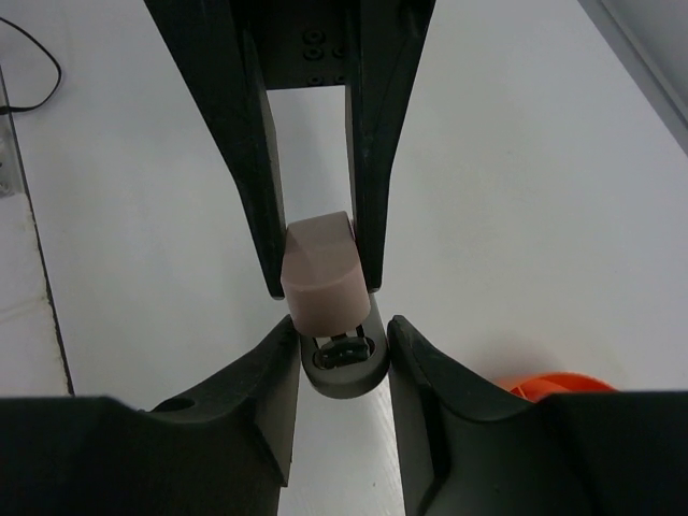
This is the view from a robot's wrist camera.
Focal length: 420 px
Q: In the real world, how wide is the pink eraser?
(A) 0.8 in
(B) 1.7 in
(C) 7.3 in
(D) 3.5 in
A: A
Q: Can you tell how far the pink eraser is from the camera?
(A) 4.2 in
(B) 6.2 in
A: A
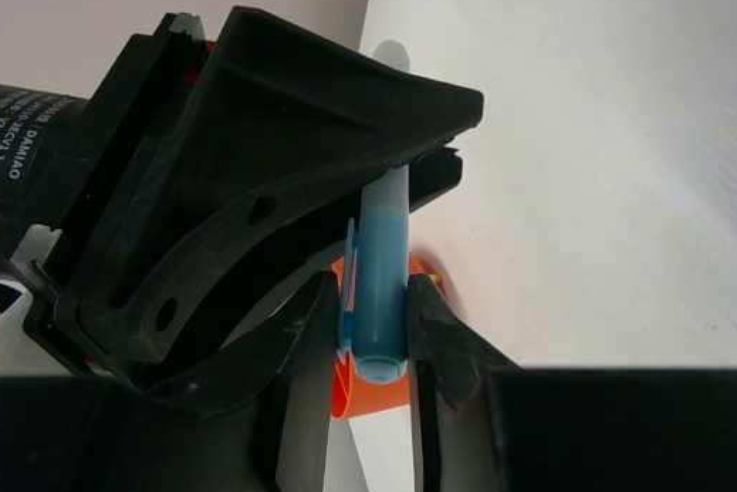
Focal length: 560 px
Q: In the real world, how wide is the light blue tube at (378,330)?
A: 0.5 in
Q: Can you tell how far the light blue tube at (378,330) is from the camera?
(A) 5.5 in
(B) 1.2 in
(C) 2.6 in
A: A
